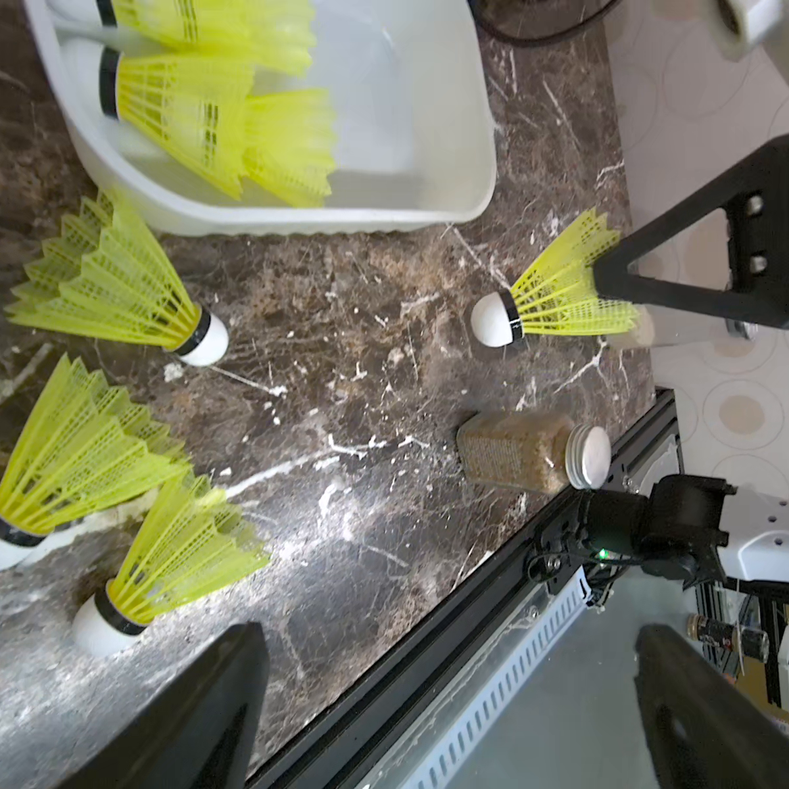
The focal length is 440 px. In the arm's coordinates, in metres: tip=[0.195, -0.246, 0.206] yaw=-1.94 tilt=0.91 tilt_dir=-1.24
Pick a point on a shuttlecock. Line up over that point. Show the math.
Shuttlecock: pixel (194, 551)
Spot straight below the gripper: (228, 532)
Gap right in the picture ~ -0.011 m
Gap up in the picture ~ -0.007 m
Picture right, in the arm's axes = (cos(yaw), sin(yaw)) = (cos(-1.94), sin(-1.94)) = (-0.361, -0.933)
Picture up, in the arm's axes = (-sin(yaw), cos(yaw)) = (0.933, -0.361)
Move = gap right * picture right + gap up * picture up = -0.011 * (-0.361, -0.933) + (-0.007) * (0.933, -0.361) = (-0.003, 0.013) m
Goal = tip + move = (0.195, -0.246) + (-0.003, 0.013) = (0.192, -0.233) m
Distance to move = sqrt((-0.003)**2 + 0.013**2) = 0.013 m
Lined up to begin with (within 0.02 m)? 0.013 < 0.02, so yes
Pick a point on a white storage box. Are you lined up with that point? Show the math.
White storage box: pixel (396, 53)
Spot straight below the gripper: (228, 532)
Gap right in the picture ~ 0.124 m
Gap up in the picture ~ 0.305 m
Picture right, in the arm's axes = (cos(yaw), sin(yaw)) = (cos(-1.94), sin(-1.94)) = (-0.361, -0.933)
Picture up, in the arm's axes = (-sin(yaw), cos(yaw)) = (0.933, -0.361)
Move = gap right * picture right + gap up * picture up = 0.124 * (-0.361, -0.933) + 0.305 * (0.933, -0.361) = (0.240, -0.226) m
Goal = tip + move = (0.195, -0.246) + (0.240, -0.226) = (0.435, -0.472) m
Distance to move = sqrt(0.240**2 + (-0.226)**2) = 0.330 m
Lined up (within 0.02 m)? 0.330 >= 0.02, so no
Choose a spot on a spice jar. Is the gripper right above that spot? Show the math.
Spice jar: pixel (527, 450)
Spot straight below the gripper: (228, 532)
Gap right in the picture ~ 0.198 m
Gap up in the picture ~ 0.026 m
Picture right, in the arm's axes = (cos(yaw), sin(yaw)) = (cos(-1.94), sin(-1.94)) = (-0.361, -0.933)
Picture up, in the arm's axes = (-sin(yaw), cos(yaw)) = (0.933, -0.361)
Move = gap right * picture right + gap up * picture up = 0.198 * (-0.361, -0.933) + 0.026 * (0.933, -0.361) = (-0.047, -0.194) m
Goal = tip + move = (0.195, -0.246) + (-0.047, -0.194) = (0.148, -0.440) m
Distance to move = sqrt((-0.047)**2 + (-0.194)**2) = 0.200 m
Lined up (within 0.02 m)? 0.200 >= 0.02, so no
